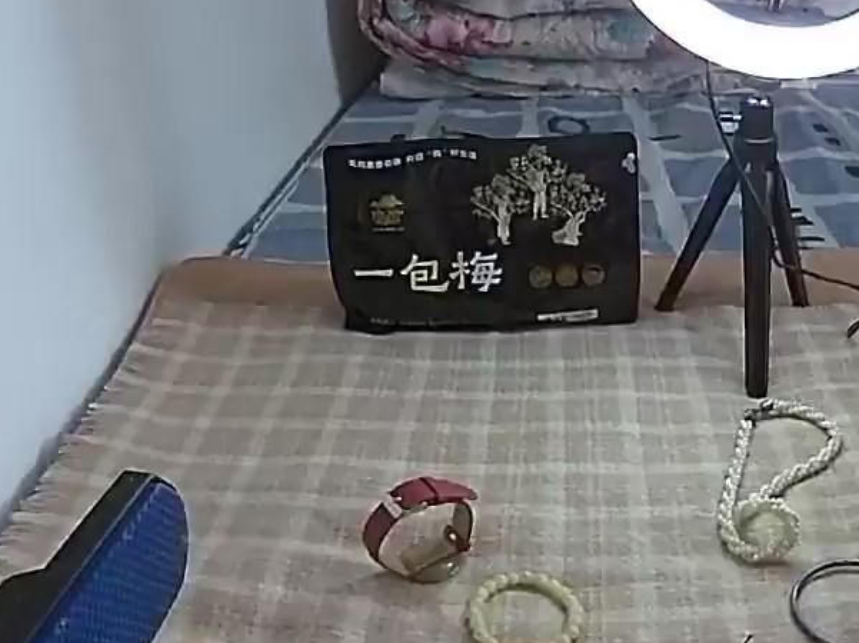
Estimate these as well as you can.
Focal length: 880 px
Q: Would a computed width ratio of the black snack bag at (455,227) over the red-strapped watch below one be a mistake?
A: yes
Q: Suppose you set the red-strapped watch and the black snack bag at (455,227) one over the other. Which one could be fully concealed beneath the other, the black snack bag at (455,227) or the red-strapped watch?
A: the red-strapped watch
